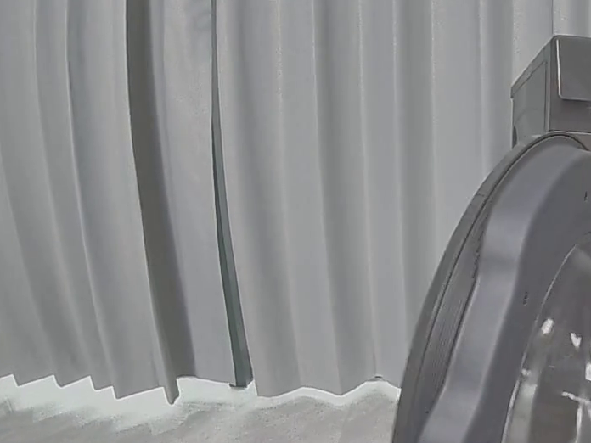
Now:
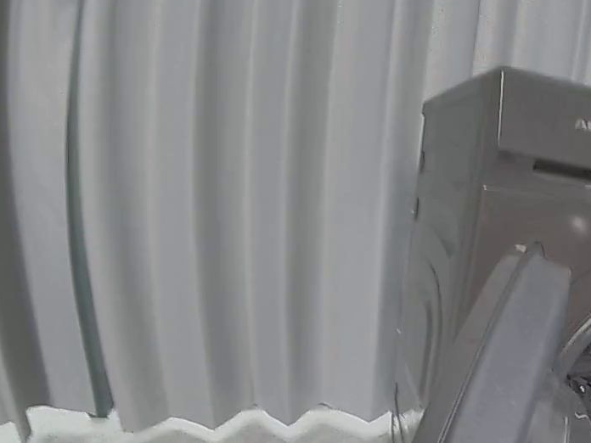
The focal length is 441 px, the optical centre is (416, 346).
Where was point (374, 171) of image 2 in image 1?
[476, 155]
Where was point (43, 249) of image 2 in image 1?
[195, 236]
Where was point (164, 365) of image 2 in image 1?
[297, 336]
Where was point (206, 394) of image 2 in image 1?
[334, 364]
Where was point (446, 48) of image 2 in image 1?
[527, 39]
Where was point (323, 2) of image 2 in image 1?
[416, 14]
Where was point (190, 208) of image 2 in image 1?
[319, 196]
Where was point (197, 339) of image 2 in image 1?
[326, 311]
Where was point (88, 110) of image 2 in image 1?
[229, 120]
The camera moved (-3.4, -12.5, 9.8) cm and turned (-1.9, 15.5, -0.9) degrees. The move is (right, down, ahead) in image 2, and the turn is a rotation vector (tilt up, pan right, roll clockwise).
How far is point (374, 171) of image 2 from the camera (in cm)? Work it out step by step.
Match in image 1: (476, 155)
Lens distortion: too large to triangulate
Depth by eye ~ 91.7 cm
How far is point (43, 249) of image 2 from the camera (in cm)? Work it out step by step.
Match in image 1: (195, 236)
Lens distortion: too large to triangulate
Depth by eye ~ 77.4 cm
